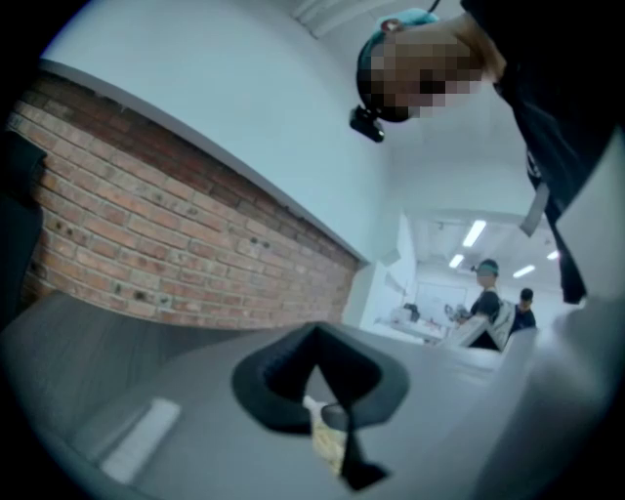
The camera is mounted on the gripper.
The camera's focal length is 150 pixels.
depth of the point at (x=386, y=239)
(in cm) approx. 133.6 cm
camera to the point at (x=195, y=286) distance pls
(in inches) approx. 18.5 in
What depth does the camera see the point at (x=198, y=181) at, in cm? approx. 43.1 cm
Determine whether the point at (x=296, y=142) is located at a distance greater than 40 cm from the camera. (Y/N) Y
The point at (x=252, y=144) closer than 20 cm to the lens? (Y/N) N
